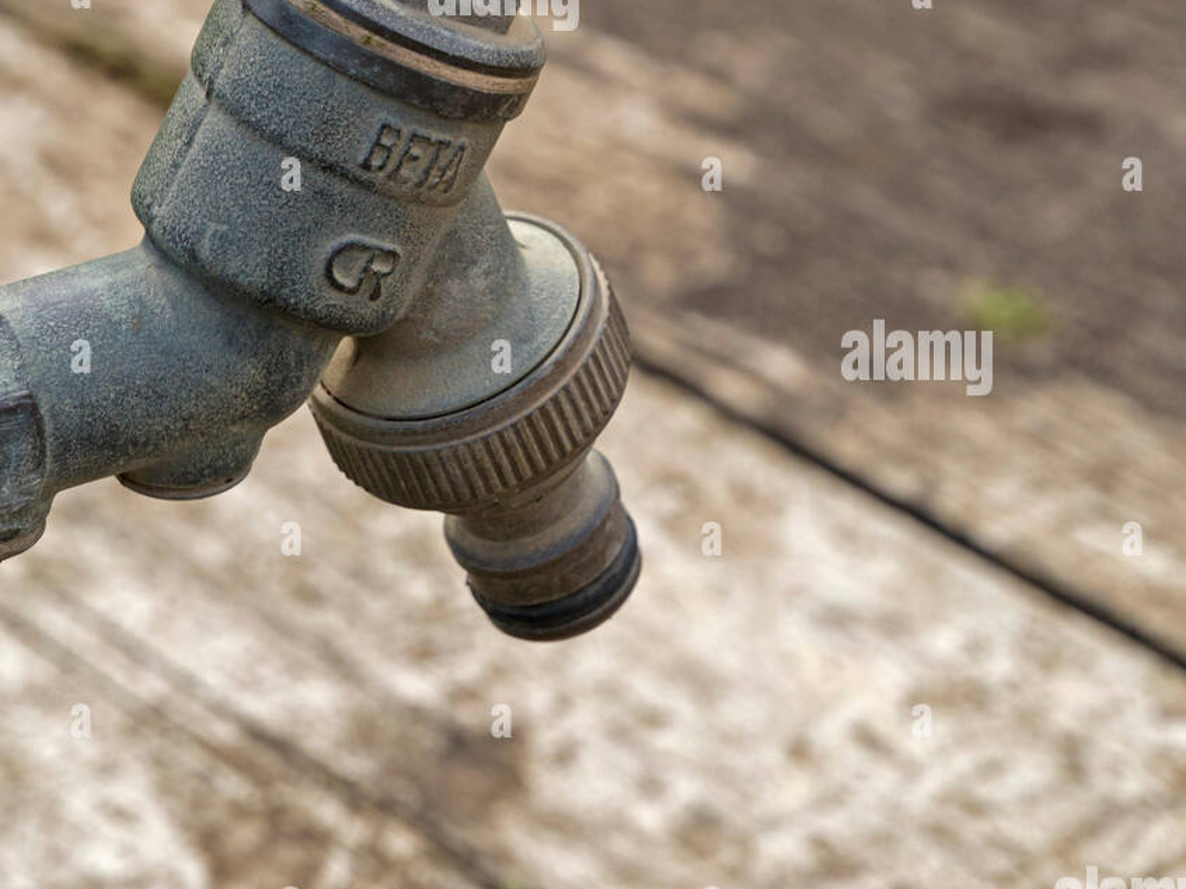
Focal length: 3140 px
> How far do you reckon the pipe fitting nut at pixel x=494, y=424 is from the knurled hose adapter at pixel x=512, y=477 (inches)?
About 0.3 in.
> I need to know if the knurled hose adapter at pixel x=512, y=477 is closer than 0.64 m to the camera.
yes
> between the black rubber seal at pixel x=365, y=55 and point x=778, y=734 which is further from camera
Point x=778, y=734 is the farther one.
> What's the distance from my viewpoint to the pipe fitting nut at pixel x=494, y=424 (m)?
0.348 m from the camera.
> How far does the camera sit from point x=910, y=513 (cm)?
That's 45.6 cm.
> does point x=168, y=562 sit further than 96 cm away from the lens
no
